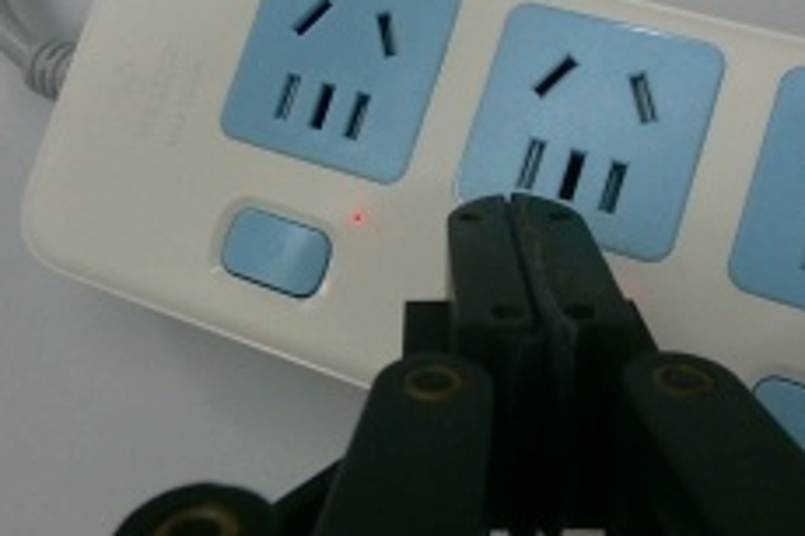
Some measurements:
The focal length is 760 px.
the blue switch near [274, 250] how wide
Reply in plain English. I'd say 1.1 centimeters.
